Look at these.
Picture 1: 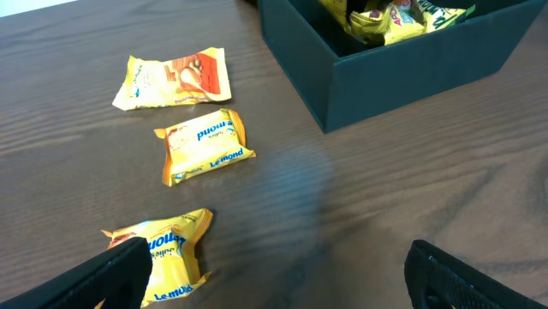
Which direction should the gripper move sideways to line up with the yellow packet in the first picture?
Left.
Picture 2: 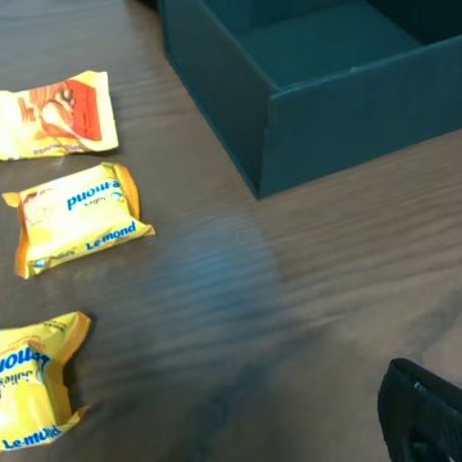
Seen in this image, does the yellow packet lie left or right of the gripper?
Left.
